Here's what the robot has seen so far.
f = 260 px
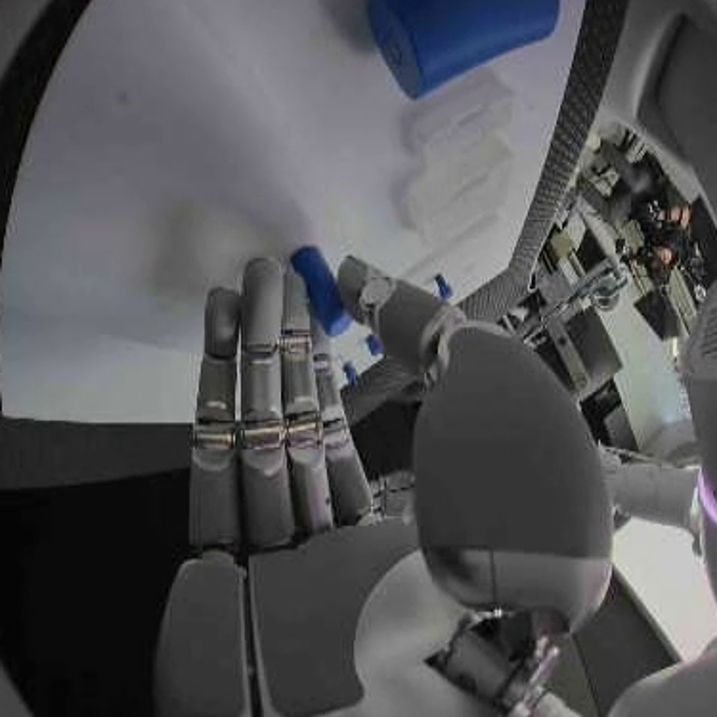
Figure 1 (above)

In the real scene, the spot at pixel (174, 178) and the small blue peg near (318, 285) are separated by 0.072 m, point to point.
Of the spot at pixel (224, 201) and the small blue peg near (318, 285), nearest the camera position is the spot at pixel (224, 201).
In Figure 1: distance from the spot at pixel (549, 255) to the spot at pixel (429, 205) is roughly 1.377 m
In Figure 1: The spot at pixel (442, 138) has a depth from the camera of 0.114 m.
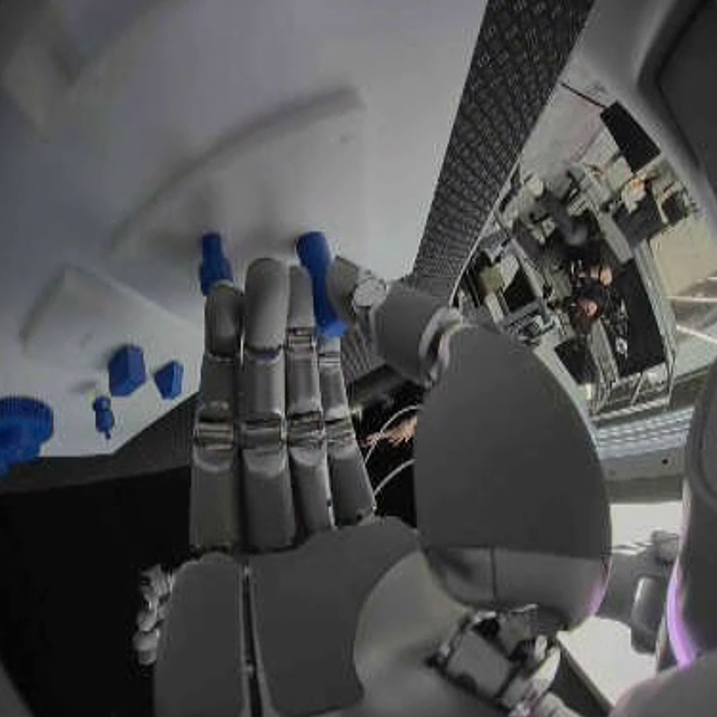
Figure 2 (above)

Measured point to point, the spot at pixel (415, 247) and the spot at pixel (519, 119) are 0.110 m apart.
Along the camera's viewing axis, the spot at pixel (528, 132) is 0.126 m out.
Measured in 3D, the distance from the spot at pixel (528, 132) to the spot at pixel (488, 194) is 0.055 m.
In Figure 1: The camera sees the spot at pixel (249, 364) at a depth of 0.089 m.
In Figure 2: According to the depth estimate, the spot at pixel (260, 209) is 0.100 m from the camera.
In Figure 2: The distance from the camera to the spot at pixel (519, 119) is 0.113 m.
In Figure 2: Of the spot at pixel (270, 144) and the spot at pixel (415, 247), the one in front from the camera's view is the spot at pixel (270, 144).
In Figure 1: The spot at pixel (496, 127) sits 0.117 m from the camera.
